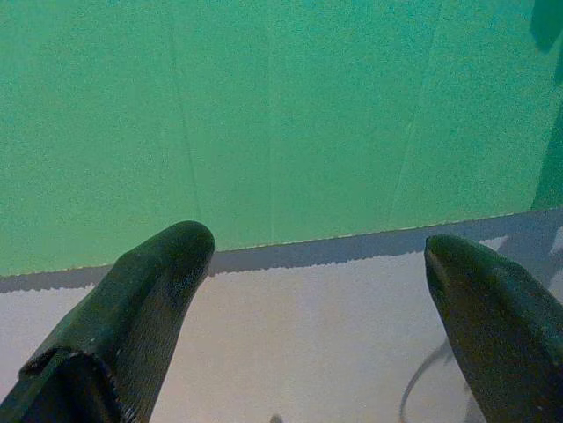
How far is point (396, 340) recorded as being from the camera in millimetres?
361

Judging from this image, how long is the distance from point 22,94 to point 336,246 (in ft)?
0.66

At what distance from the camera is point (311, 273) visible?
11.09 inches

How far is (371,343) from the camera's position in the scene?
1.169 ft

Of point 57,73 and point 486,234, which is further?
point 486,234

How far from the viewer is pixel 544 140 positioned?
0.23 m

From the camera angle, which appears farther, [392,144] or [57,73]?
[392,144]

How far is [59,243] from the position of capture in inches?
8.36

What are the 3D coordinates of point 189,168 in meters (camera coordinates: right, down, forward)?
(-0.052, -0.023, 0.195)

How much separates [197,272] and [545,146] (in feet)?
0.83

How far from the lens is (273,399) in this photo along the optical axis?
0.38 m

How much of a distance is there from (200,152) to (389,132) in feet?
0.35

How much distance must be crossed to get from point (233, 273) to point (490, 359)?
204mm

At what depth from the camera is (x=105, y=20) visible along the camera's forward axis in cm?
14.5

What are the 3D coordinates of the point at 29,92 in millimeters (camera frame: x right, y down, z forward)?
(-112, -52, 157)

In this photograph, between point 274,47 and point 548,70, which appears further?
point 548,70

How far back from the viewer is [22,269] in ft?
0.72

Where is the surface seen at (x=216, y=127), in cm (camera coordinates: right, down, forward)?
(-3.5, -4.3, 18.4)

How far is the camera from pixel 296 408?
39.4 centimetres

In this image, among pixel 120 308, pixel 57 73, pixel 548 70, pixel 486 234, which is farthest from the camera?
pixel 486 234

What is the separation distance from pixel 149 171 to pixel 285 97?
82mm

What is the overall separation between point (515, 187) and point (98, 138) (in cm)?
27.3

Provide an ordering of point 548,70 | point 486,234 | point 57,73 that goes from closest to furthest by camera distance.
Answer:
point 57,73 < point 548,70 < point 486,234
